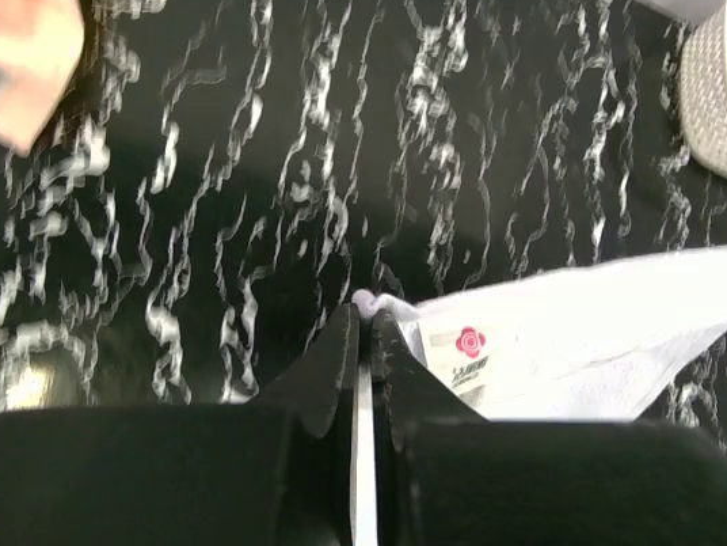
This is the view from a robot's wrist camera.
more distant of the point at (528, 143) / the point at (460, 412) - the point at (528, 143)
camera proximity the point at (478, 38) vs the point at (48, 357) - the point at (48, 357)
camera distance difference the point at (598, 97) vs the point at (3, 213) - 23.4 centimetres
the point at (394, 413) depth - 7.8 centimetres
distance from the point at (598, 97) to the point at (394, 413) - 62.5 centimetres
